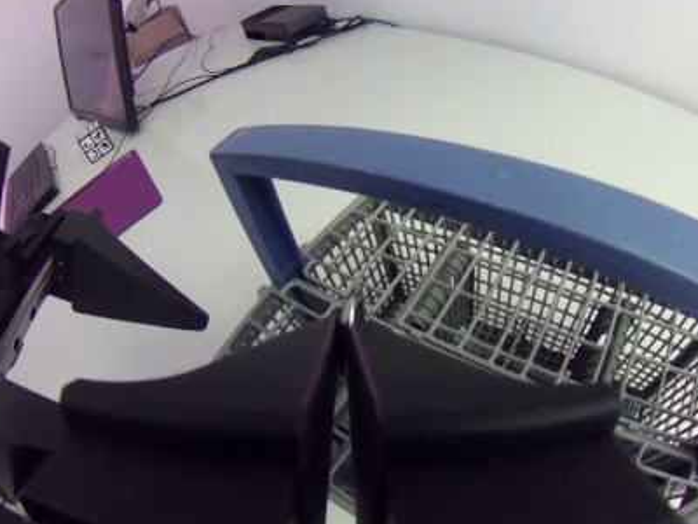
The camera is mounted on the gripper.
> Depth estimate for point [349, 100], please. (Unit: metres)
Looks like 0.548 m.
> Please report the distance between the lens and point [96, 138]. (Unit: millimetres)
The camera is 655 mm from point [96, 138].
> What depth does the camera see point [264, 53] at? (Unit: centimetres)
The depth is 76.5 cm.
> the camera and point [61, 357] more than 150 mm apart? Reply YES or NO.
YES.
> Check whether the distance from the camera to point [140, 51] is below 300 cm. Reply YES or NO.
YES.
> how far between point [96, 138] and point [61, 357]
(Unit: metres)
Best guess: 0.493 m.
